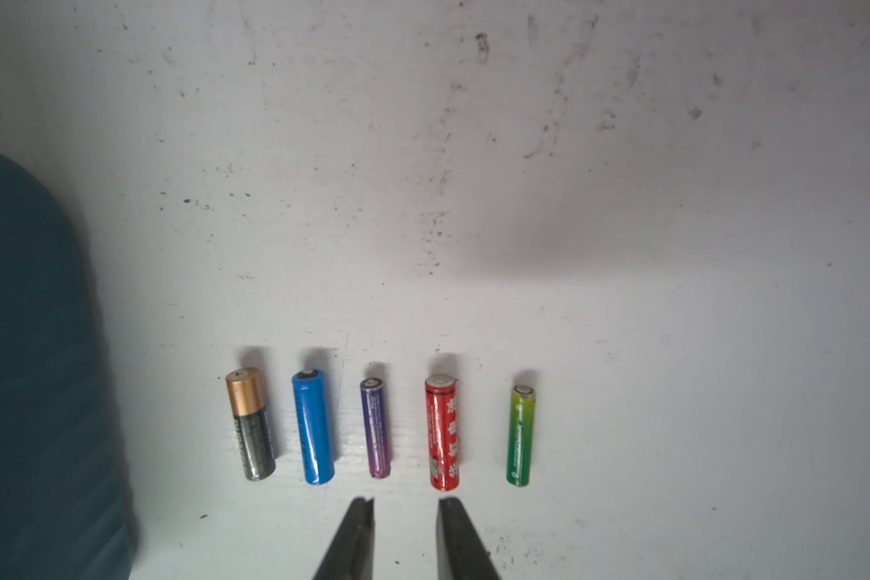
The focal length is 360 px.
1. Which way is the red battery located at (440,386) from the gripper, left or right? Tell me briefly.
Right, I think.
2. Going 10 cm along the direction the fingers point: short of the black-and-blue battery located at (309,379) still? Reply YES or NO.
NO.
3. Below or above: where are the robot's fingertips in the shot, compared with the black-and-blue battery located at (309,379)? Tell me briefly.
The robot's fingertips appear below the black-and-blue battery located at (309,379) in the shot.
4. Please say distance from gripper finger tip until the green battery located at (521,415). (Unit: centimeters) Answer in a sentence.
It measures 7.8 cm.
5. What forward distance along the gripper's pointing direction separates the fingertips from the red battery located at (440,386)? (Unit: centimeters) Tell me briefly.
Close to 5.8 cm.
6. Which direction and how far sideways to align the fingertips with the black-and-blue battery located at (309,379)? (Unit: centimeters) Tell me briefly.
Maybe 3.8 cm to the left.
